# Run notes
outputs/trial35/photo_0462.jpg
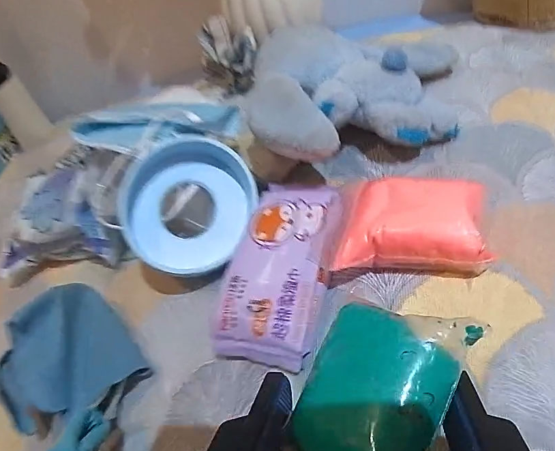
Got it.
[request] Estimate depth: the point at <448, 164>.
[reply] approx. 20.3 cm
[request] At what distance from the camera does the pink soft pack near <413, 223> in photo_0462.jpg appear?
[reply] approx. 15.7 cm
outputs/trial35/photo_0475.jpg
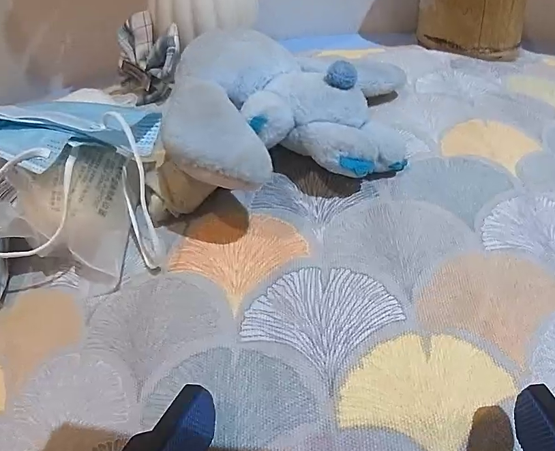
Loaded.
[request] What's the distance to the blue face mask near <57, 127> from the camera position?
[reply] approx. 16.8 cm
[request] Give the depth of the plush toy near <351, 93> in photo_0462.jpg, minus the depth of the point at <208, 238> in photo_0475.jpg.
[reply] 3.0 cm
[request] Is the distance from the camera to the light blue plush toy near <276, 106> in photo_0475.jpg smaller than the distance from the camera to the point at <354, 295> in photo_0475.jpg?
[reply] no
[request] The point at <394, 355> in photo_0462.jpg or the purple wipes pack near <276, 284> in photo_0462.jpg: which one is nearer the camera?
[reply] the point at <394, 355> in photo_0462.jpg
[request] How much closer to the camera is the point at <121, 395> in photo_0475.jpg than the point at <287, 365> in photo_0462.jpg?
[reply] 2.2 cm
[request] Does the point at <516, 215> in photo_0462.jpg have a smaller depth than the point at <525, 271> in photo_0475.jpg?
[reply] no
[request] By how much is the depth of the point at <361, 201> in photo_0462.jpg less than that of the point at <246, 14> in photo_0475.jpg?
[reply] 11.4 cm
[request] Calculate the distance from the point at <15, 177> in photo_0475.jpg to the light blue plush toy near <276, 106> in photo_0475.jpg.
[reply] approx. 12.0 cm
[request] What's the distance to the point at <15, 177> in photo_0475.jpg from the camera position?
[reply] approx. 15.8 cm
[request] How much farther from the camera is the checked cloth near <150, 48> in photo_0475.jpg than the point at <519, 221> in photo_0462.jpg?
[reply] 12.4 cm
